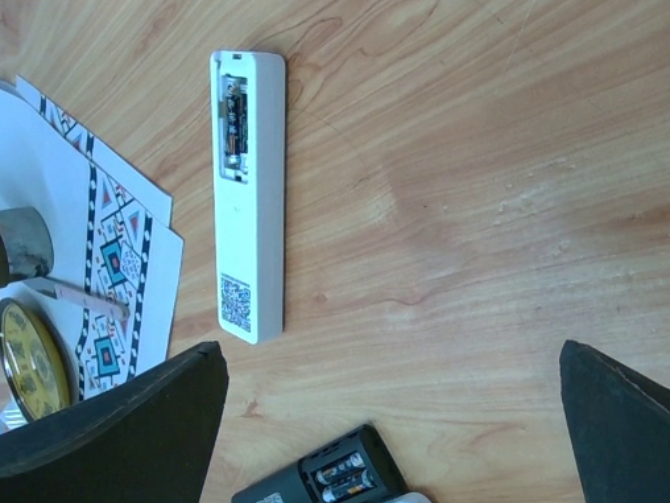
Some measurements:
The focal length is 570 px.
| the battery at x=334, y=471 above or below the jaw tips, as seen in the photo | Below. |
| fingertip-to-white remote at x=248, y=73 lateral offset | Left by 2.4 inches. |
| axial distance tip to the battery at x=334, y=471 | 1.4 inches. |
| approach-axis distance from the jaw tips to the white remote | 6.3 inches. |
